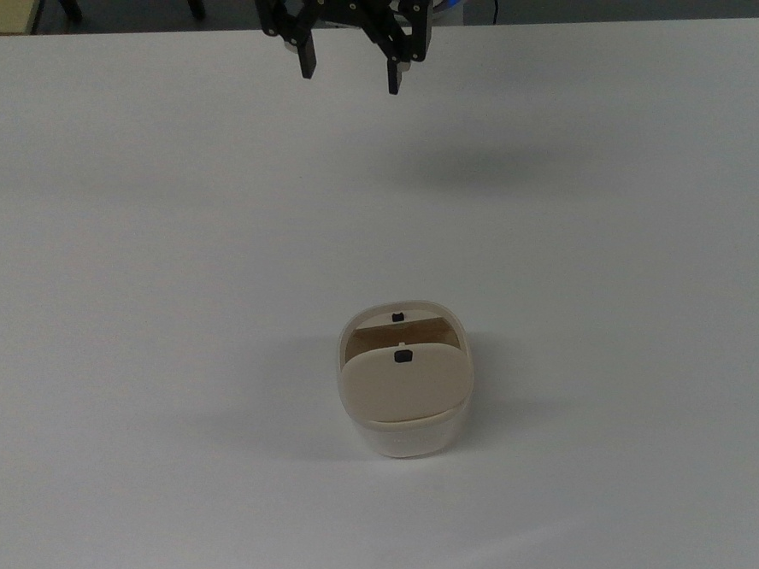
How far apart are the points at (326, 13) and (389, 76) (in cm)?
7.4
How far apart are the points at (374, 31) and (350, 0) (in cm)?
3.2
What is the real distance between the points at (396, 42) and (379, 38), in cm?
2.5
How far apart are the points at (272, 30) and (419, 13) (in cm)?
13.0
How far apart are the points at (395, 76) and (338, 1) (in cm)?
8.4
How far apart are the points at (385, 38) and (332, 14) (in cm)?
4.5
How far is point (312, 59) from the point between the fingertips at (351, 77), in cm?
3.7
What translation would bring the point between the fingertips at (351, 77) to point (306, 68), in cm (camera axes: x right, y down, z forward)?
-3.7, -0.3, -1.4
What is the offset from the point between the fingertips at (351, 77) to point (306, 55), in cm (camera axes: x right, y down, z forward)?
-3.6, -1.3, -2.0
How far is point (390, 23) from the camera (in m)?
0.622
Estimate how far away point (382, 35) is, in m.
0.611
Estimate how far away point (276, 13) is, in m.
0.621
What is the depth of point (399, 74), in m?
0.656
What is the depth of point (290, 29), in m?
0.628
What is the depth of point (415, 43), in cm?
61.5
